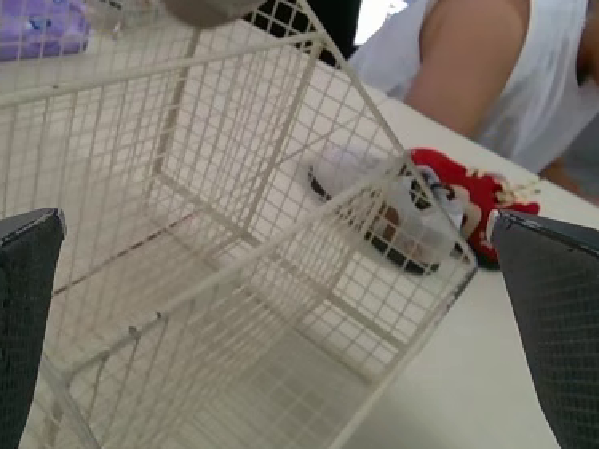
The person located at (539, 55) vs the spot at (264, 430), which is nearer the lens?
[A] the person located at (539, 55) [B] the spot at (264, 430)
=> [B] the spot at (264, 430)
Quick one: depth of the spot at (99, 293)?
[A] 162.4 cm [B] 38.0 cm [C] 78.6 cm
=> [B] 38.0 cm
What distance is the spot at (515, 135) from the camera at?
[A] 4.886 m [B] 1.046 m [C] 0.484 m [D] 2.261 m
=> [B] 1.046 m
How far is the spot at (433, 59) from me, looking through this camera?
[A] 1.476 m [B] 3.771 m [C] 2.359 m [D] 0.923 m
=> [D] 0.923 m
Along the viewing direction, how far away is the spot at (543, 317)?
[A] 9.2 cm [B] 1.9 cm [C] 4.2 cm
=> [A] 9.2 cm
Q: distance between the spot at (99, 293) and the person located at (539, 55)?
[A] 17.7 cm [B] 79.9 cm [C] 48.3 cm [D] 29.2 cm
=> [B] 79.9 cm
